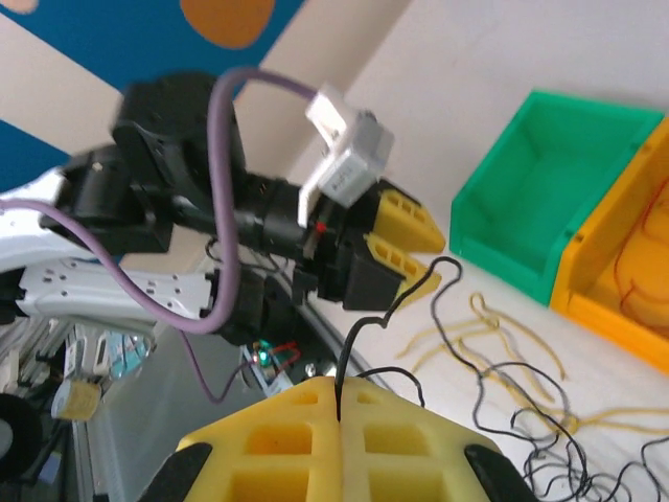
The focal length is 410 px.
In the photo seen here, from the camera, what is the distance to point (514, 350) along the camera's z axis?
0.405 meters

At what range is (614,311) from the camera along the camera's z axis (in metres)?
0.355

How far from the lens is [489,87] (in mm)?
546

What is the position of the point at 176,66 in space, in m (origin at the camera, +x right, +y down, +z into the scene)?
(-0.244, -0.289, 0.638)

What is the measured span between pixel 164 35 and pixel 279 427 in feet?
2.249

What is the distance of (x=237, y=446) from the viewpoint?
6.4 cm

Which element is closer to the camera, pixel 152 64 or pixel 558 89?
pixel 558 89

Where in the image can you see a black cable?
[341,366]

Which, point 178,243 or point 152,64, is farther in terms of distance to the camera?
point 178,243

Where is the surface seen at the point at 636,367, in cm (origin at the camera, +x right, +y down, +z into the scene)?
(25.5, 9.8, 34.1)

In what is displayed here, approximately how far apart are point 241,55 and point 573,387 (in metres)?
0.657

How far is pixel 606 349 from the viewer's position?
35.9 cm

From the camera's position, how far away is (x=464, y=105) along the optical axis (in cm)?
56.1

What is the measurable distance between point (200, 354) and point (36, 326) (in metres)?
0.790

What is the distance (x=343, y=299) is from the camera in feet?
0.976

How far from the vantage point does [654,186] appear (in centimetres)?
35.8

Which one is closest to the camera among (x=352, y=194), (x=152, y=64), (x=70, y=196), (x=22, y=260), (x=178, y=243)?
(x=352, y=194)

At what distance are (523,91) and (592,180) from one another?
16.1 cm
